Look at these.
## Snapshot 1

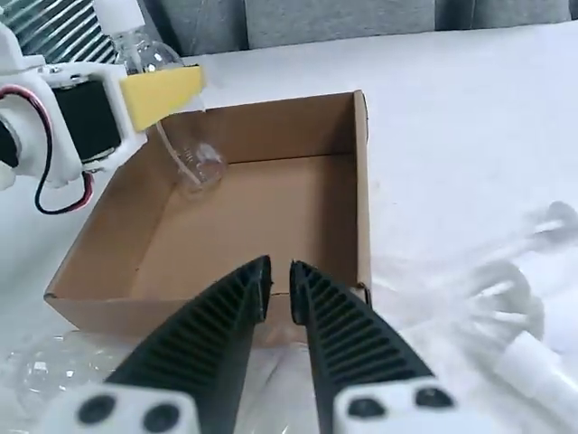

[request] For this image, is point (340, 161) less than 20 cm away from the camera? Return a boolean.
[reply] False
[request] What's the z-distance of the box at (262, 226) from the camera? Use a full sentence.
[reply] The box at (262, 226) lies at roughly 27.4 cm from the camera.
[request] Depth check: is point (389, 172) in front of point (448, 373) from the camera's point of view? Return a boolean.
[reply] False
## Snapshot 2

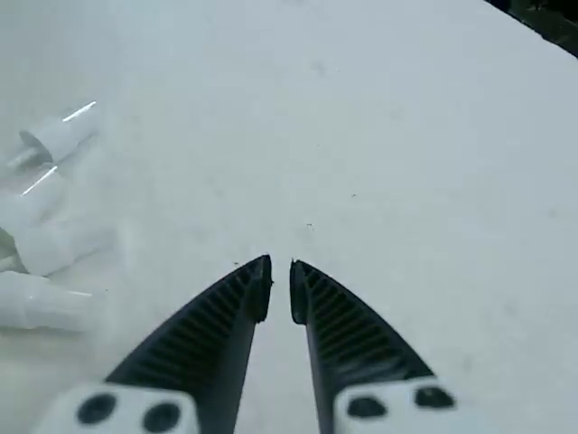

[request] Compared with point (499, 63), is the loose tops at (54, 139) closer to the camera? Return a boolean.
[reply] True
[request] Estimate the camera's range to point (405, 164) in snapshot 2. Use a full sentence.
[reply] Along the camera's viewing axis, point (405, 164) in snapshot 2 is 27.3 cm out.
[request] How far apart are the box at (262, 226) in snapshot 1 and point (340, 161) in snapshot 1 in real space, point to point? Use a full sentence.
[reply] Taking depth into account, the box at (262, 226) in snapshot 1 and point (340, 161) in snapshot 1 are 8.0 cm apart.
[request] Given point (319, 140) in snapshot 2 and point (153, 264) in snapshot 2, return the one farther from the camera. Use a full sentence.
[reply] Looking at point (319, 140) in snapshot 2 and point (153, 264) in snapshot 2, the one further back is point (319, 140) in snapshot 2.
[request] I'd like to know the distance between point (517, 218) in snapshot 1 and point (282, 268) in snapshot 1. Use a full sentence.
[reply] distance from point (517, 218) in snapshot 1 to point (282, 268) in snapshot 1 is roughly 14.6 cm
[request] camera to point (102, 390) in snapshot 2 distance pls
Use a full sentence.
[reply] The photo places point (102, 390) in snapshot 2 at a depth of 7.7 cm.
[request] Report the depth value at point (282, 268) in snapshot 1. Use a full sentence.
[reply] The camera sees point (282, 268) in snapshot 1 at a depth of 24.8 cm.
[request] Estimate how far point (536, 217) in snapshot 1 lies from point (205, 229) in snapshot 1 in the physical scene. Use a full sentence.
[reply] The direct distance between point (205, 229) in snapshot 1 and point (536, 217) in snapshot 1 works out to 21.1 cm.
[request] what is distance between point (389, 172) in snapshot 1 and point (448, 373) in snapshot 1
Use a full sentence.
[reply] The distance from point (389, 172) in snapshot 1 to point (448, 373) in snapshot 1 is 14.7 cm.
